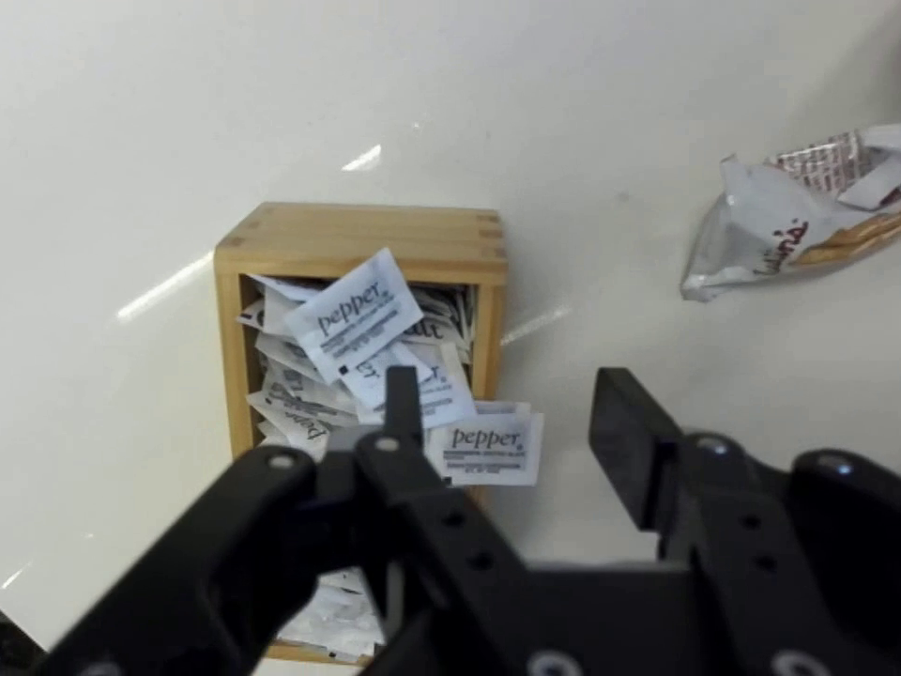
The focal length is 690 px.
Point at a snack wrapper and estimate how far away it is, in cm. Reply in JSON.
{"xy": [813, 207], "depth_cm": 21.0}
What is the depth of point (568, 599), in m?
0.08
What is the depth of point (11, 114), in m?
0.26
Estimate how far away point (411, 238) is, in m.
0.22
